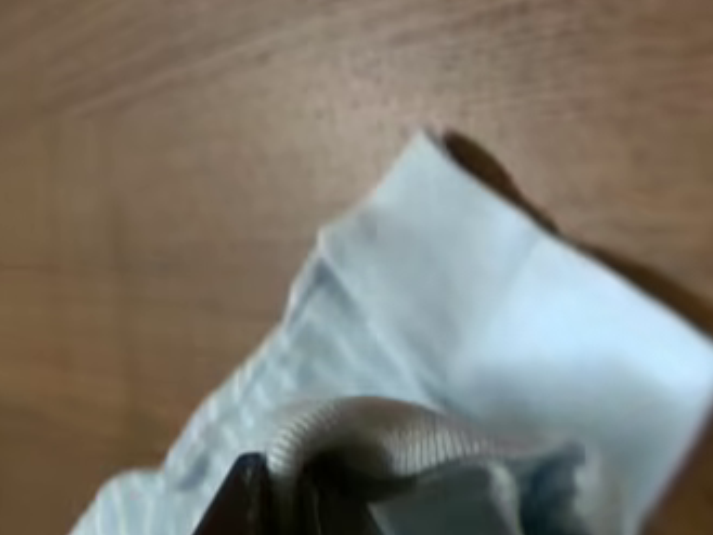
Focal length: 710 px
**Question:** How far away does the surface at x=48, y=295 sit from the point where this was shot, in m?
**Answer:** 0.238 meters or so.

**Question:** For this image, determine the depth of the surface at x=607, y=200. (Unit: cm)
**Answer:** It's 12.3 centimeters away.

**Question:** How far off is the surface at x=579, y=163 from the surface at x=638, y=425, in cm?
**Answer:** Around 4.5 centimeters.

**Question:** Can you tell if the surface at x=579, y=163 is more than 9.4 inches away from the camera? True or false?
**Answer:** False

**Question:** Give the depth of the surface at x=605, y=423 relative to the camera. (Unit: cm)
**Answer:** Close to 12.1 centimeters.

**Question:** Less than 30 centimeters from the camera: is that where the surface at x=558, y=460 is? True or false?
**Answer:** True

